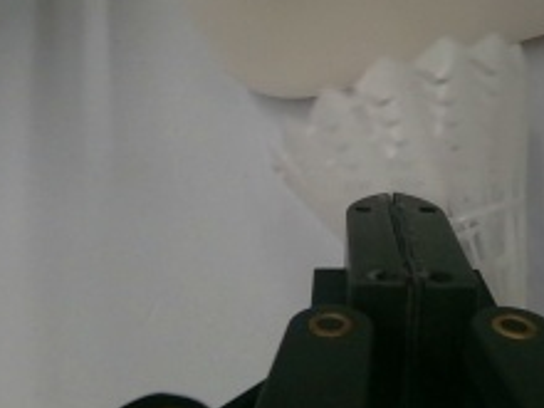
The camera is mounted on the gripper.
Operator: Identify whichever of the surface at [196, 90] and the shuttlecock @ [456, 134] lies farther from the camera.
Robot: the surface at [196, 90]
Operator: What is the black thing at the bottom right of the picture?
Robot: A gripper
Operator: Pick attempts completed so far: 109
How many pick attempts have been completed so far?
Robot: 109 pick attempts
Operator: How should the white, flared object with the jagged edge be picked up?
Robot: Hold it gently so its thin, flared skirt isn't crushed or bent.
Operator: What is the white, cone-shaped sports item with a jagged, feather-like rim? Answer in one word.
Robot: Shuttlecock
